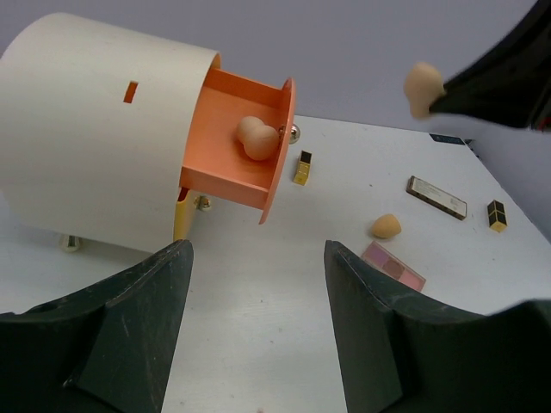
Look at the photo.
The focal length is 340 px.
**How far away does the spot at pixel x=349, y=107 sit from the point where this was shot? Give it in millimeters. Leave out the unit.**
802

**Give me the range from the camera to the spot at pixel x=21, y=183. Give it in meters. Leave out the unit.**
0.308

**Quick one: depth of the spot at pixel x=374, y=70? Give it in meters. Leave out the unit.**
0.734

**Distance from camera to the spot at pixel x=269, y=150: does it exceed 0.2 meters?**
Yes.

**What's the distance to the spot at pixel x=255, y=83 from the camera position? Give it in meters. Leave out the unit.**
0.428

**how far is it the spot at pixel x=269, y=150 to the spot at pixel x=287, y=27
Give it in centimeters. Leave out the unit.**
39.3

